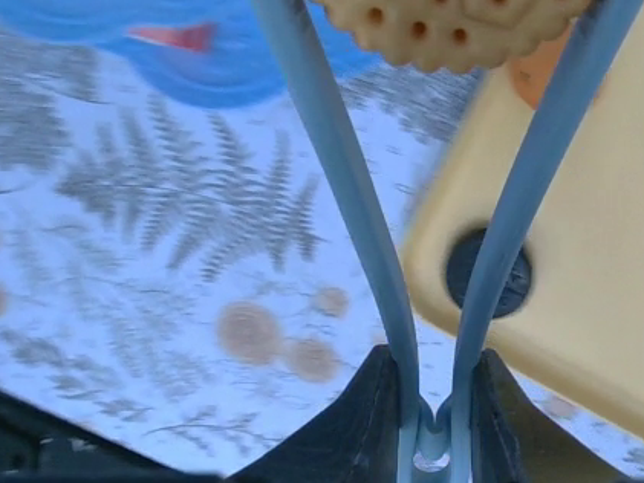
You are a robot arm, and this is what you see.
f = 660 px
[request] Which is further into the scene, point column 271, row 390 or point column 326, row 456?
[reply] Point column 271, row 390.
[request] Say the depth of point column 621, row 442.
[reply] Around 13.3 inches.
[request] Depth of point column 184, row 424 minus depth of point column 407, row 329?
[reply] Around 12.0 inches.
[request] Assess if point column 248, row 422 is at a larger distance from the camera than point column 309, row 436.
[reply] Yes.
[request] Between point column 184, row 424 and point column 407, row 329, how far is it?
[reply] Around 13.2 inches.
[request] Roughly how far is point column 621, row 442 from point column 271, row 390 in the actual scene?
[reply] Around 8.1 inches.
